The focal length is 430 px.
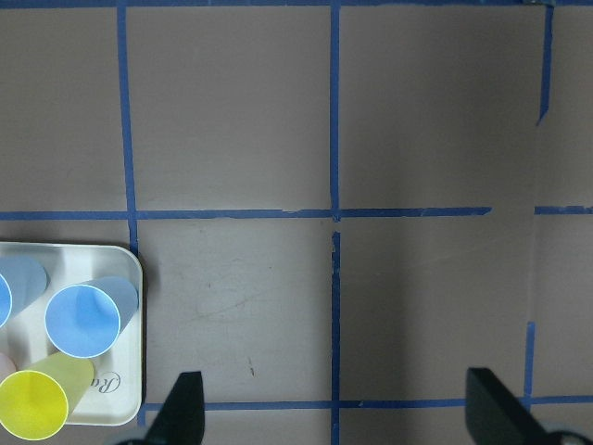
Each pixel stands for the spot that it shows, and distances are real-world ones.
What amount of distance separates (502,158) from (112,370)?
0.531 meters

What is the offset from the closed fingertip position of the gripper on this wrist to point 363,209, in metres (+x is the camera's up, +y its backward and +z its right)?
(0.074, -0.347, 0.064)

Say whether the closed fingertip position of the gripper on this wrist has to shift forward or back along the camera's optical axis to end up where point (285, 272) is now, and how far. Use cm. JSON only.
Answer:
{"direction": "forward", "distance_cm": 35.4}

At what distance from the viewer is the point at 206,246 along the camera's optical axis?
50.9cm

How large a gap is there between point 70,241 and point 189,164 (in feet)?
0.551

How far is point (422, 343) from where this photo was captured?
1.727ft

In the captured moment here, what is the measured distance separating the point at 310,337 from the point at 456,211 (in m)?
0.231

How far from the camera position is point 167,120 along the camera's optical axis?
49.2cm

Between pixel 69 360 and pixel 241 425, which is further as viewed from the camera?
pixel 241 425

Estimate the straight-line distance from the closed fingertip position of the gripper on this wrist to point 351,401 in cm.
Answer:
41.0

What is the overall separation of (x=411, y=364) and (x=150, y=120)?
0.427 m

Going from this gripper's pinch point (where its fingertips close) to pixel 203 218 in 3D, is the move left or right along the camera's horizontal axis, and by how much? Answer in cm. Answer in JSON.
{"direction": "left", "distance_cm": 12.5}

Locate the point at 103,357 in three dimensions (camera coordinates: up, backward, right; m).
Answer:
(-0.162, -0.521, -0.238)

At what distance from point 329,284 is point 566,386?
0.327 m

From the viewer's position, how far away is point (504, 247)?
515 mm

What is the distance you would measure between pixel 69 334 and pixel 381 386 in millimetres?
363

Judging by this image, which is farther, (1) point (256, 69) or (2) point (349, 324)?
(2) point (349, 324)

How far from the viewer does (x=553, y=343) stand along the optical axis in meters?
0.529

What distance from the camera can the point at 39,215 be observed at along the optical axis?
0.502m

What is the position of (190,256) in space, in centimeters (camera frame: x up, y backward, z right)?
(-3.8, -51.0, -12.9)

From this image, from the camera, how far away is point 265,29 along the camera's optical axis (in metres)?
0.482

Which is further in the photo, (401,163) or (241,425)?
(241,425)

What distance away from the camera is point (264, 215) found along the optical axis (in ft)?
1.660

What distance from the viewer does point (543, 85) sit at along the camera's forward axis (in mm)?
494

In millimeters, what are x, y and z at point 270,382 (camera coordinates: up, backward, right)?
(-195, -529, -36)
